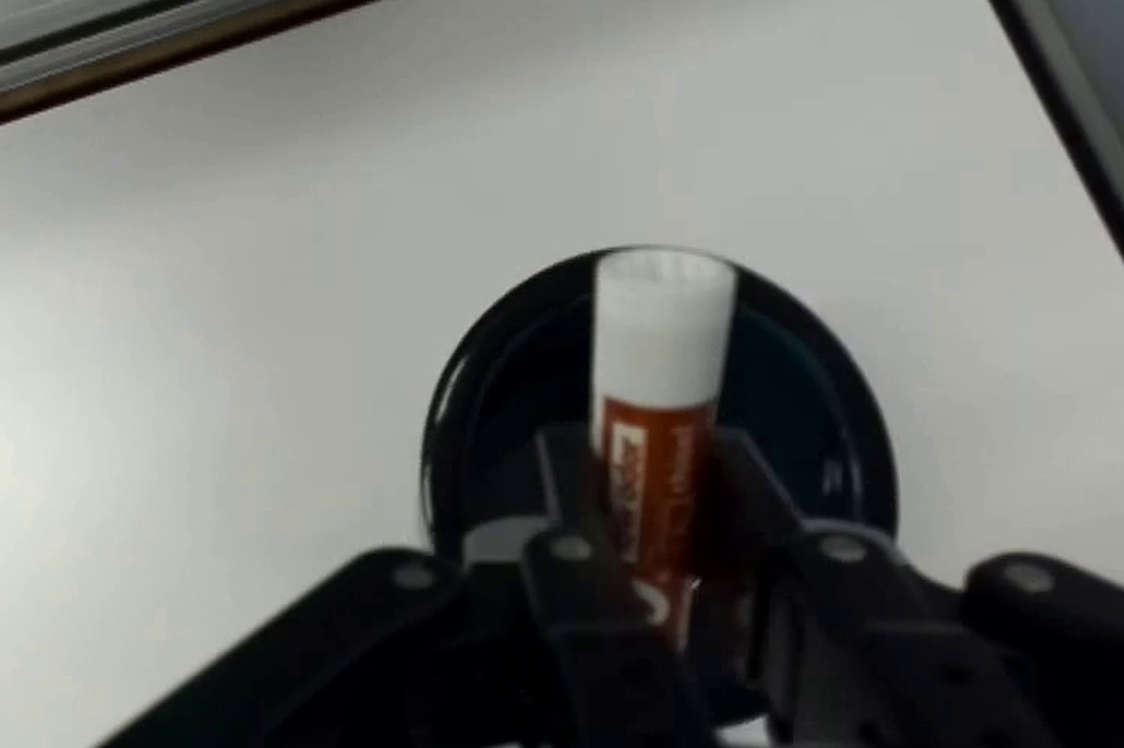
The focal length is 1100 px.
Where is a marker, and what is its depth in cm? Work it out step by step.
Location: (661, 331)
Endpoints: (654, 588), (666, 247)
Apparent size = sqrt((666 - 654)**2 + (588 - 247)**2) = 341 px
Actual size ~ 4.9 cm
Distance = focal length * actual size / apparent size = 1100 * 4.9 / 341 = 15.8 cm
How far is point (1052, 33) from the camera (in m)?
1.21
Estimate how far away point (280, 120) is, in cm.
33.9
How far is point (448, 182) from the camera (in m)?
0.34
